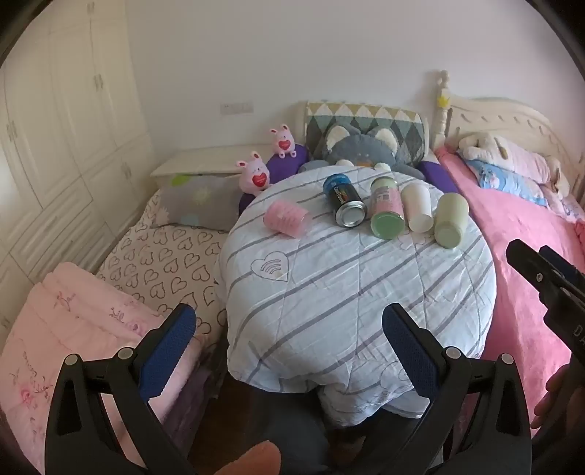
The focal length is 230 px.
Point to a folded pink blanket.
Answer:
(70, 329)

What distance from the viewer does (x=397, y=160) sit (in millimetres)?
968

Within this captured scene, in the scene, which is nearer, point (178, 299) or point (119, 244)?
point (178, 299)

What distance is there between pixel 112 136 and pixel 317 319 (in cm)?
189.5

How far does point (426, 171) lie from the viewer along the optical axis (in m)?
0.882

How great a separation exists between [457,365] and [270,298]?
11.26 inches

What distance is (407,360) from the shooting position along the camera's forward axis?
0.077m

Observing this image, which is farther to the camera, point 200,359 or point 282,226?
point 200,359

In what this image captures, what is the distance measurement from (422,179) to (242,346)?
3.163 ft

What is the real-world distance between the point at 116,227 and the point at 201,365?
1504 millimetres

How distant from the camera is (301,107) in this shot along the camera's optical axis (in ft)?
3.637

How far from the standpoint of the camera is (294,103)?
1.198 metres

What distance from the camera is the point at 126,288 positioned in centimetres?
87.6

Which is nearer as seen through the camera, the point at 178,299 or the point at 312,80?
the point at 178,299

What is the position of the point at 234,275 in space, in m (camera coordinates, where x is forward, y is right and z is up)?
(0.368, -0.091, -0.057)

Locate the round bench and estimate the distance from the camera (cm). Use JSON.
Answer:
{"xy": [347, 292], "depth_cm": 31.8}

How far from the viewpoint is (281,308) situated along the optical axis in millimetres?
310

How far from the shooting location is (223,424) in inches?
26.10

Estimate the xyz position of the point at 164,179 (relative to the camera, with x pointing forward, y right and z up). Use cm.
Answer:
(140.9, -89.3, 44.4)
